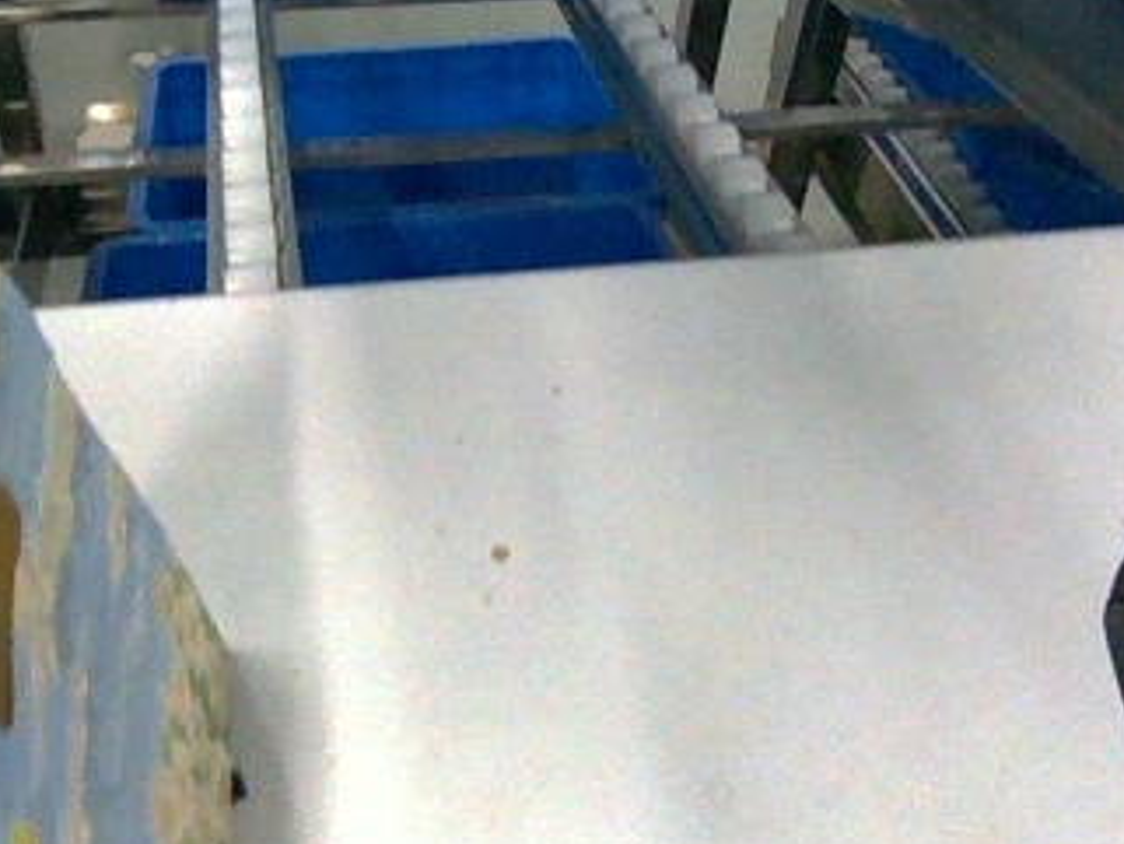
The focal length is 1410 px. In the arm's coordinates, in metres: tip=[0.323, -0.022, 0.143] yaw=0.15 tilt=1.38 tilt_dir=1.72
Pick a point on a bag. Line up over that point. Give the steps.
Bag: pixel (47, 716)
Going straight down, the gripper lands: below the image
Offset right in the image ≈ -0.070 m
Offset up in the image ≈ 0.060 m
Image right, in the arm's axes = (cos(yaw), sin(yaw)) = (cos(0.15), sin(0.15)) = (0.989, 0.149)
Image up, in the arm's axes = (-sin(yaw), cos(yaw)) = (-0.149, 0.989)
Move = offset right * image right + offset up * image up = -0.070 * (0.989, 0.149) + 0.060 * (-0.149, 0.989) = (-0.078, 0.049) m
Target = tip + move = (0.323, -0.022) + (-0.078, 0.049) = (0.245, 0.027) m
Length of the move = sqrt((-0.078)^2 + 0.049^2) = 0.092 m
Lined up before moving (within 0.02 m)? 0.092 >= 0.02, so no
